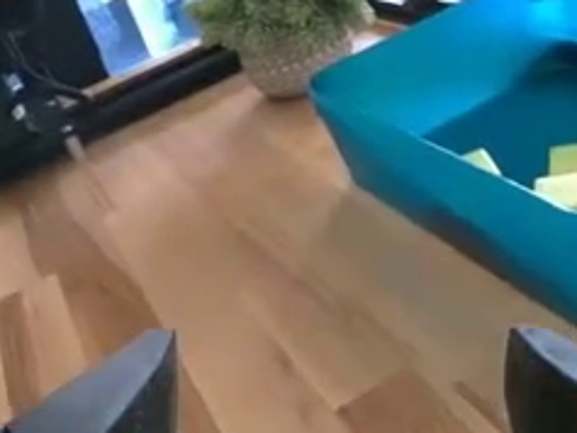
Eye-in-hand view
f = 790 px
**Question:** Between the spot at pixel (432, 125) and the spot at pixel (286, 285), which is further from where the shot was taken?
**Answer:** The spot at pixel (432, 125)

**Question:** What's the distance to the spot at pixel (454, 358) from the camera position? (Unit: inches)
**Answer:** 13.0 inches

**Question:** What's the range from the camera to the spot at pixel (551, 210)? (Unit: inches)
**Answer:** 11.2 inches

